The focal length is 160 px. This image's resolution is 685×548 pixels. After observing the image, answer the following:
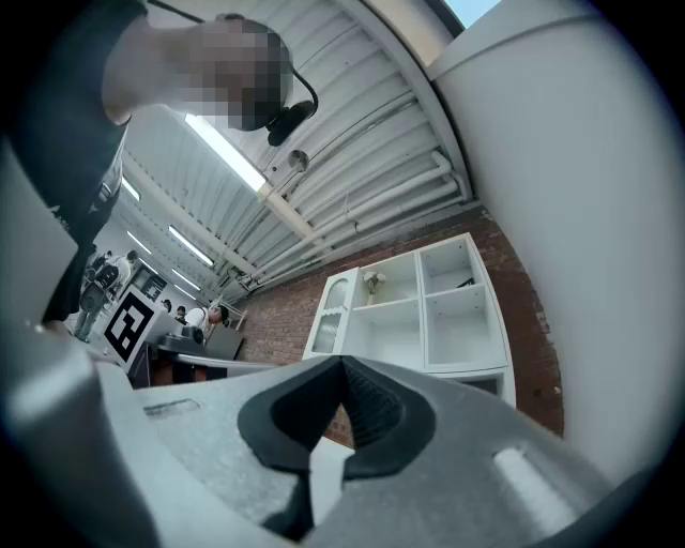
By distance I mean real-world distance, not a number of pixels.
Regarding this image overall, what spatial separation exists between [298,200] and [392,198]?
124.6 centimetres

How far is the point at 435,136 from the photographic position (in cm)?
109.3

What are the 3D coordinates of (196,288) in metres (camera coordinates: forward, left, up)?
(4.938, 5.668, -0.597)

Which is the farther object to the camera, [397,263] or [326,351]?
[397,263]

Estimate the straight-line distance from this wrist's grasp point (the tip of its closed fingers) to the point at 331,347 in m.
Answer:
0.821

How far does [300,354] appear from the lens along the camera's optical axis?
1.435 m

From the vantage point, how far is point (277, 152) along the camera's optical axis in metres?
1.468

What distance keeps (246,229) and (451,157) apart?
3.010 meters

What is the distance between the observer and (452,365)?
45.4cm

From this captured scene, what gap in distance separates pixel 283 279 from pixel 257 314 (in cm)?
81.4

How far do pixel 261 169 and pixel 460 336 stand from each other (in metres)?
2.436

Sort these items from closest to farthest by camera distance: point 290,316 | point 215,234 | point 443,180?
point 443,180
point 290,316
point 215,234

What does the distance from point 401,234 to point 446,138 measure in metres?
0.977

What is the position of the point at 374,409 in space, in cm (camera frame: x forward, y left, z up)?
(7.0, -1.6, -7.2)

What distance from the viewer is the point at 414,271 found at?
101.2 centimetres

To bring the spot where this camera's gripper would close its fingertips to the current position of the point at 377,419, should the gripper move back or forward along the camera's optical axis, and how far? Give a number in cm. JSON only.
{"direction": "back", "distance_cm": 4.1}

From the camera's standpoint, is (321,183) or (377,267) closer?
(377,267)

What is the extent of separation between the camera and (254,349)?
2050 millimetres

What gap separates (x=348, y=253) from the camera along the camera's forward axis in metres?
2.013

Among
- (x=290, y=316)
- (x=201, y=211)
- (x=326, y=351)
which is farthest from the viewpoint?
(x=201, y=211)

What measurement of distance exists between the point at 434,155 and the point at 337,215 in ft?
4.143

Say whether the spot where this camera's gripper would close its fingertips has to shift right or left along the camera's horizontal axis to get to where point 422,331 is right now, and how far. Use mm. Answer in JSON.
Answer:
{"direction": "right", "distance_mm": 329}

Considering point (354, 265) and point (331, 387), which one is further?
point (354, 265)

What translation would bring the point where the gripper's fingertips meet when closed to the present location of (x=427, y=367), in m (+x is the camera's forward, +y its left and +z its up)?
(0.397, -0.314, -0.294)

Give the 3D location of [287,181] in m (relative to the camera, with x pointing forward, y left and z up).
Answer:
(1.745, 0.681, 1.108)

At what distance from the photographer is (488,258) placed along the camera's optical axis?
2.816ft

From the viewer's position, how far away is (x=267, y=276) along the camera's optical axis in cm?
282.7
